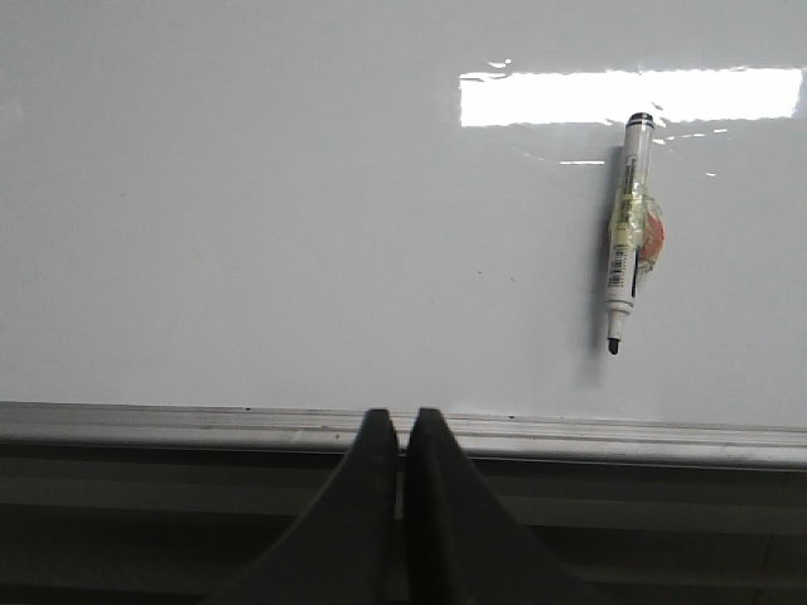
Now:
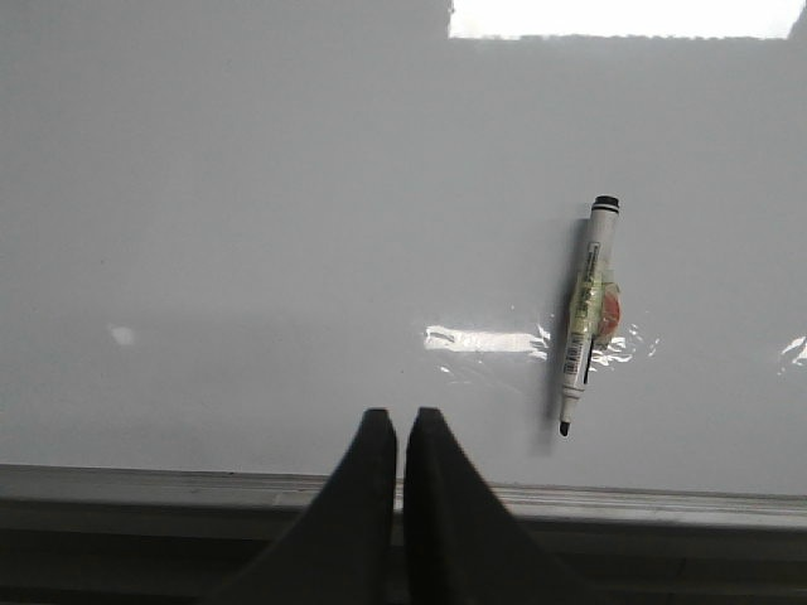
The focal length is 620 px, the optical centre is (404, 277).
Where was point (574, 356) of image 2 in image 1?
[619, 267]
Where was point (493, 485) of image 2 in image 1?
[537, 421]
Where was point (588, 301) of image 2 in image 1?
[629, 212]
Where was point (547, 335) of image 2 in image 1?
[587, 260]
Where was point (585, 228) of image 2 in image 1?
[620, 153]
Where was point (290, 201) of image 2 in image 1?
[316, 131]
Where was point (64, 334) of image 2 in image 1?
[78, 263]
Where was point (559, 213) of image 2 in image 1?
[591, 140]
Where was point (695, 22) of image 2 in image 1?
out of view
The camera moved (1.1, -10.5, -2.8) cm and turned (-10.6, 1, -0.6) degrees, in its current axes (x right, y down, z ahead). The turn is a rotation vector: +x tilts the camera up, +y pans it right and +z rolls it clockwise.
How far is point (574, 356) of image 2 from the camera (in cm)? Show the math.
Same point in image 1: (619, 267)
Lens distortion: small
Without the rotation = (619, 267) rotated by (10.6, -1, 0.6) degrees = (612, 153)
Parallax in y = 153 − 356 = -203 px
Pixels from centre = 153 − 277 = -124 px
Depth = (focal length × move down − pixels from centre × move ahead) ÷ parallax = (620 × (-10.5) − (-124) × (-2.8)) ÷ (-203) = (-6510 − 347.2) ÷ (-203) = -6857.2 ÷ (-203) = 33.8 cm
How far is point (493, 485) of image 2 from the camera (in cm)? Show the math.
Same point in image 1: (537, 421)
Lens distortion: small
Without the rotation = (537, 421) rotated by (10.6, -1, 0.6) degrees = (522, 305)
Parallax in y = 305 − 485 = -180 px
Pixels from centre = 305 − 277 = 28 px
Depth = (focal length × move down − pixels from centre × move ahead) ÷ parallax = (620 × (-10.5) − 28 × (-2.8)) ÷ (-180) = (-6510 − (-78.4)) ÷ (-180) = -6431.6 ÷ (-180) = 35.7 cm
